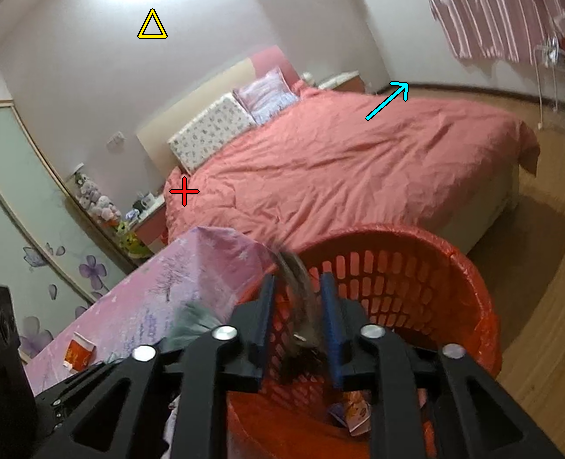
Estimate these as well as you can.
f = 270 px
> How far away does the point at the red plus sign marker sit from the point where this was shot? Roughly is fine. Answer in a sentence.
The camera is 1.7m from the point at the red plus sign marker.
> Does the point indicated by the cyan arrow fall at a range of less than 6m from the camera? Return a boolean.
True
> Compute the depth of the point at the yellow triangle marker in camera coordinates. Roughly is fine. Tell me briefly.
About 1.6m.
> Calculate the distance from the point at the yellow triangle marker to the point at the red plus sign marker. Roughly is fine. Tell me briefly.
Roughly 1.6m in a straight line.
